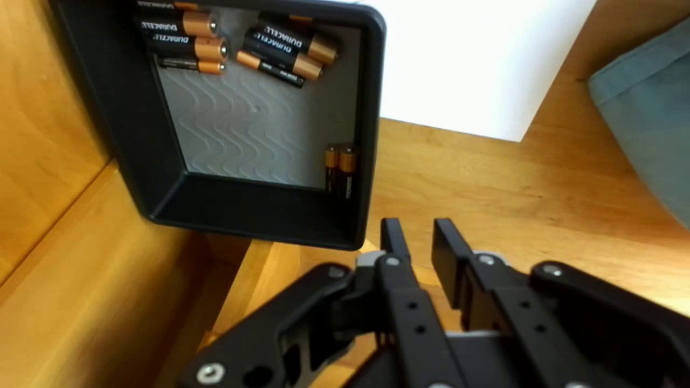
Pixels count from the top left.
What's the depth of the white sheet at pixel (474, 64) in this frame in mm? Leave out the unit.
Answer: 235
What's the depth of the black tray at pixel (259, 213) in this frame in mm? Leave out the unit.
Answer: 306
What's the depth of the spot at pixel (375, 63) in this frame in mm? Leave out the unit.
Answer: 199
What's the depth of the spot at pixel (484, 322) in this frame in mm? Leave out the unit.
Answer: 111
